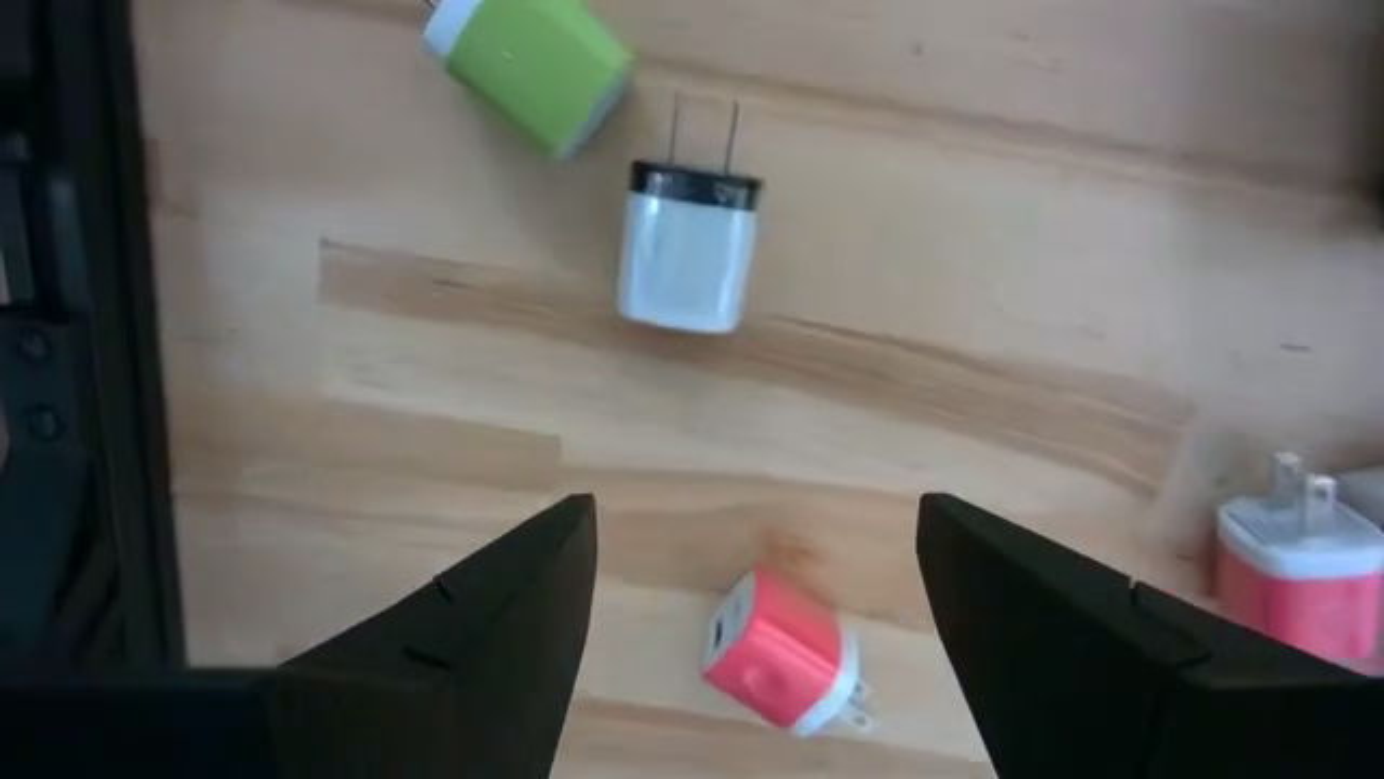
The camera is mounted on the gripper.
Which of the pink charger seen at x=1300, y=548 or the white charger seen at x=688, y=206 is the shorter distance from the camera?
That's the white charger.
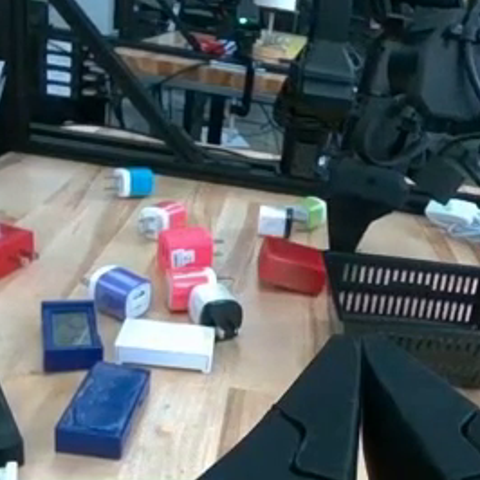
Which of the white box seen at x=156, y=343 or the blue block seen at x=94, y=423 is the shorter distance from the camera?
That's the blue block.
